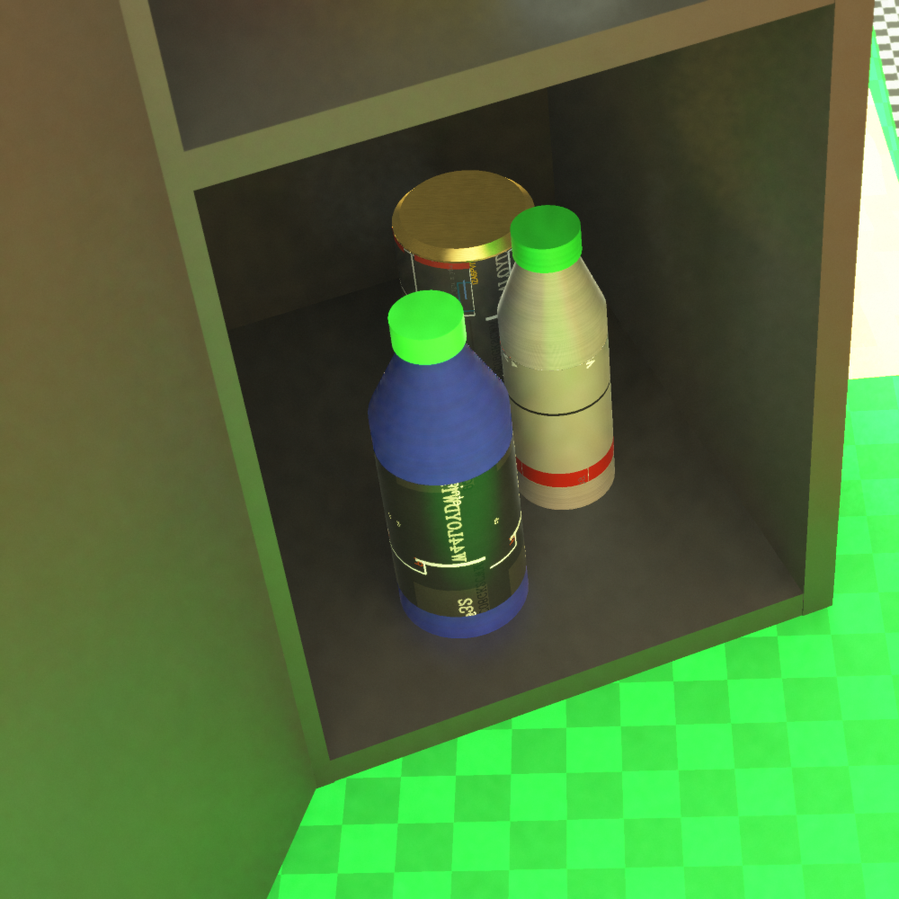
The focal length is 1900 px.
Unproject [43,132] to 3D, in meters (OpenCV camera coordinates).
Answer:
(-0.110, -0.086, 0.512)

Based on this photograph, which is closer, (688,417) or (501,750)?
(501,750)

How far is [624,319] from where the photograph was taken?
0.976 meters

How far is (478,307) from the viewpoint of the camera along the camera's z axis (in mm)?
865

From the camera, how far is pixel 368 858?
0.786 m

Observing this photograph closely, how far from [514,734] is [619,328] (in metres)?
0.251

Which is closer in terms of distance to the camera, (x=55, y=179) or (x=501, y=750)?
(x=55, y=179)

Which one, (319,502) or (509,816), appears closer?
(509,816)

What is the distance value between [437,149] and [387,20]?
35.7 cm

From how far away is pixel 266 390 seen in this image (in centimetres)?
97.4

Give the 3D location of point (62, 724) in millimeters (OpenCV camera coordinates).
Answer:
(-118, 84, 578)

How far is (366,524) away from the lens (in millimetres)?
900

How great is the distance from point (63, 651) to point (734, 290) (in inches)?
14.14

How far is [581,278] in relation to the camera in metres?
0.816

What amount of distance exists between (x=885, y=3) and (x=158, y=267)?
2.016 meters

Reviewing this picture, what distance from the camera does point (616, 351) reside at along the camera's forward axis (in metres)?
0.969

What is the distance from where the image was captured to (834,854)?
766 millimetres
